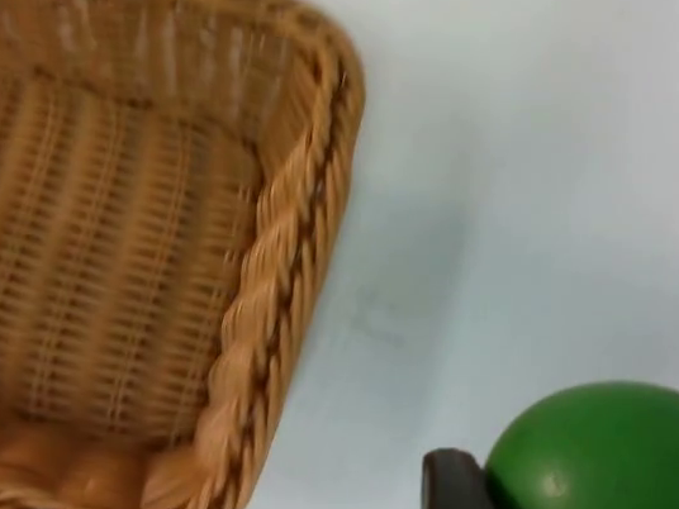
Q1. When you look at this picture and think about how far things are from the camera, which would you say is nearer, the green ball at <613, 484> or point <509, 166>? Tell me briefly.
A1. The green ball at <613, 484>, it seems.

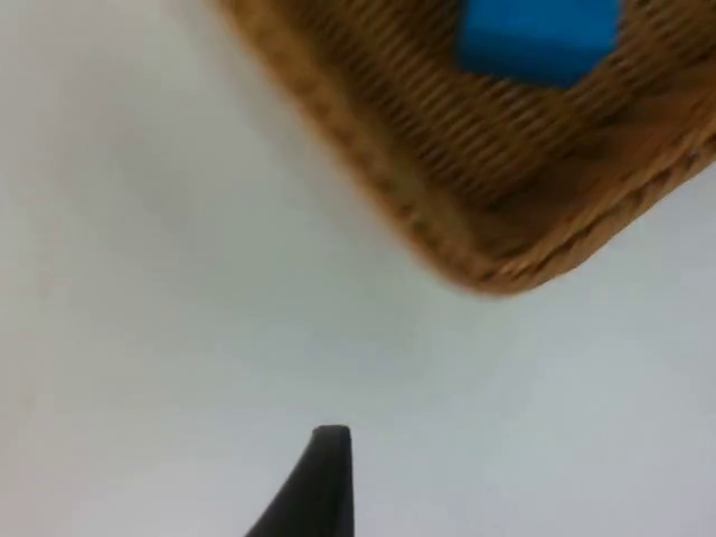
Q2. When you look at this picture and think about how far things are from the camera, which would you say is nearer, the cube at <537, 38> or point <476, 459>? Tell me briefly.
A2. The cube at <537, 38>, it seems.

